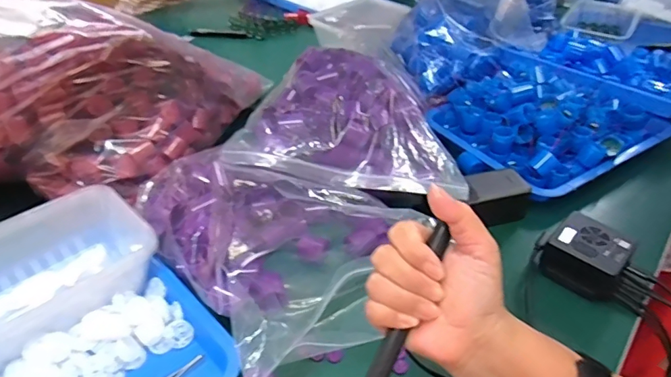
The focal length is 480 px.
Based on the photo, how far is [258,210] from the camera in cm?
55.9

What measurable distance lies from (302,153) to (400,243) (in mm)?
271

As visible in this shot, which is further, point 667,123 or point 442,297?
point 667,123

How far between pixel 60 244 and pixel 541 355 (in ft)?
1.669

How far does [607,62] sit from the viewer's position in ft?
2.742

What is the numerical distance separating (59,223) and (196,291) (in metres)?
0.189

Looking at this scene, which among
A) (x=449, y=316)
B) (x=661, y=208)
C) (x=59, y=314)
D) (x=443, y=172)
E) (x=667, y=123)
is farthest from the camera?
(x=667, y=123)

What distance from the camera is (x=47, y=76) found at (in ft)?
1.980

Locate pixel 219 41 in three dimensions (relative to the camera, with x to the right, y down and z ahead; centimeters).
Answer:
(-27.1, -34.7, 113.2)

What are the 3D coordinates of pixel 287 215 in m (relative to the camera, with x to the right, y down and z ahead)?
(-0.056, 0.032, 0.571)

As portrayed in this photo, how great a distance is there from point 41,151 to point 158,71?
17.5 centimetres

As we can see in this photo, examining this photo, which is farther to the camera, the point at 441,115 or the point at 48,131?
the point at 441,115

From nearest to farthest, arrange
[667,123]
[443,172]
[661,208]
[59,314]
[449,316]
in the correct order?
[449,316] < [59,314] < [443,172] < [661,208] < [667,123]

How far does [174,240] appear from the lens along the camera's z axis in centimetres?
51.3

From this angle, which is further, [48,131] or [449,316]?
[48,131]

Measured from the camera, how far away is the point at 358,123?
596mm

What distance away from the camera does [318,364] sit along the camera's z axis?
1.512ft

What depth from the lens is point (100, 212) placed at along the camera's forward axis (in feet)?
1.841

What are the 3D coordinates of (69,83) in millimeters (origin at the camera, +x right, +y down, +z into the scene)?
(-328, -130, 603)

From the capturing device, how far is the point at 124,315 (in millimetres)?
471

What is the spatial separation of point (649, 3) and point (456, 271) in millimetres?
1210

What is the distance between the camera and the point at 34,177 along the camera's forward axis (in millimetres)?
602

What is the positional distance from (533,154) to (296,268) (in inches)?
14.78
